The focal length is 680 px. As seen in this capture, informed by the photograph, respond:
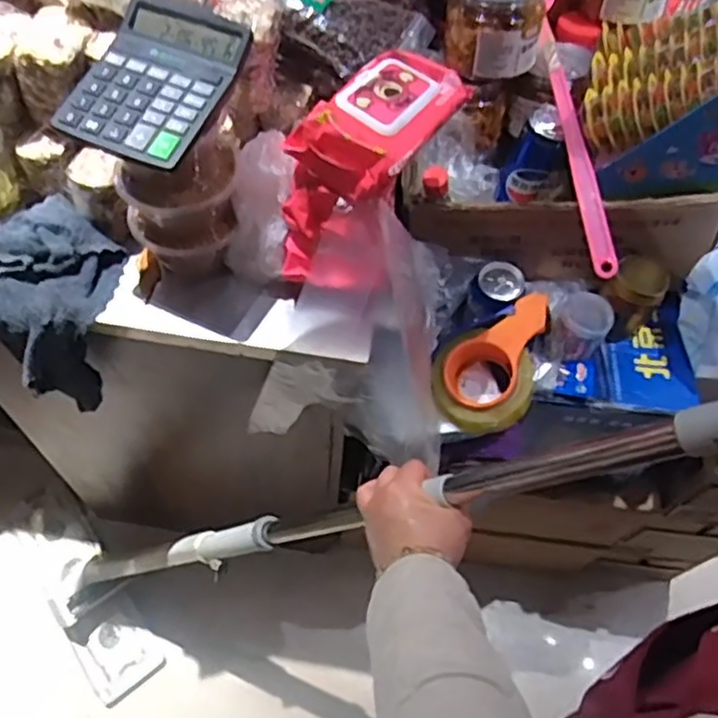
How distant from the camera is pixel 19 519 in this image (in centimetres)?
130.1

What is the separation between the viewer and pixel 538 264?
814mm

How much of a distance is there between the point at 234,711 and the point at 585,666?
2.066 ft

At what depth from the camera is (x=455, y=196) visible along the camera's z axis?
2.528ft

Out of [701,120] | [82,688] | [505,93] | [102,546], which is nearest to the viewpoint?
[701,120]

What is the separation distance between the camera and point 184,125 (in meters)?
0.523

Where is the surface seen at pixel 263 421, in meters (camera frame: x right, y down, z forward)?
(-0.107, 0.069, 0.768)

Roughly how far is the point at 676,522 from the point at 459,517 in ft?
2.170

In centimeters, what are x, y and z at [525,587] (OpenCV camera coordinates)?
(31.4, 42.7, 131.1)

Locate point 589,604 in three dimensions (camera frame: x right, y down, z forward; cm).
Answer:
(43.4, 45.8, 131.1)

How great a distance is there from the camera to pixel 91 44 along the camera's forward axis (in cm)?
59.9

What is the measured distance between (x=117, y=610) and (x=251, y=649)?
24.6cm

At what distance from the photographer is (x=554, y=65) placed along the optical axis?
0.765m

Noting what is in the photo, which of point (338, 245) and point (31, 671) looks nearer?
point (338, 245)

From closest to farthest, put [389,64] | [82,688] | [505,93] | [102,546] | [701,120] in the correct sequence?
[389,64] < [701,120] < [505,93] < [82,688] < [102,546]

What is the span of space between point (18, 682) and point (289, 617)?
463 mm

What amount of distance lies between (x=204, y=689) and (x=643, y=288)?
0.968m

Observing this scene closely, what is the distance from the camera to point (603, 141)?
2.382ft

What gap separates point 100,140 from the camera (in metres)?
0.519

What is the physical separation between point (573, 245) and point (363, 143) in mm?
344

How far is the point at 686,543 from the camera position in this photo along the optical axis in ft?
3.695

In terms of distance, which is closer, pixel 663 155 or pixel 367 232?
pixel 367 232

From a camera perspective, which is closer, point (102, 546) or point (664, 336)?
point (664, 336)
